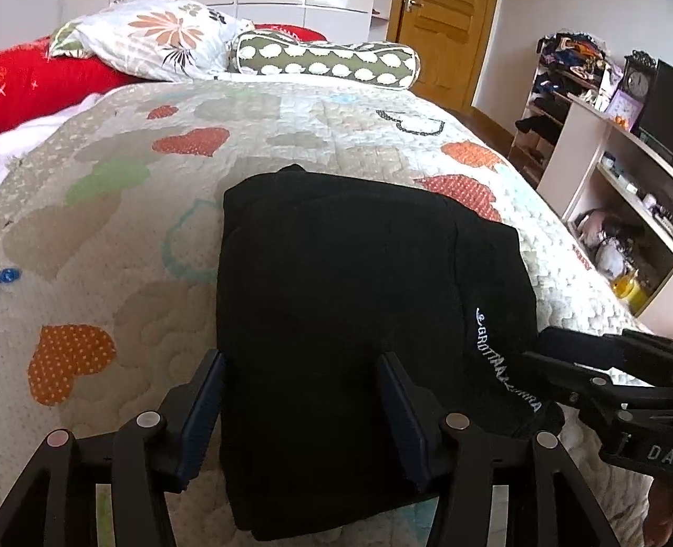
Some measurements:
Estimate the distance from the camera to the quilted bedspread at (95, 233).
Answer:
0.197 m or so.
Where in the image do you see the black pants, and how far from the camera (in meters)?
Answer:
(347, 317), 0.130 m
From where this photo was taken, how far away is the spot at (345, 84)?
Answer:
Close to 0.589 m.
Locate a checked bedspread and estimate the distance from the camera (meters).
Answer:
This photo doesn't show any checked bedspread.
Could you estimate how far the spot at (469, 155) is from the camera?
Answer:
0.375 m, roughly.
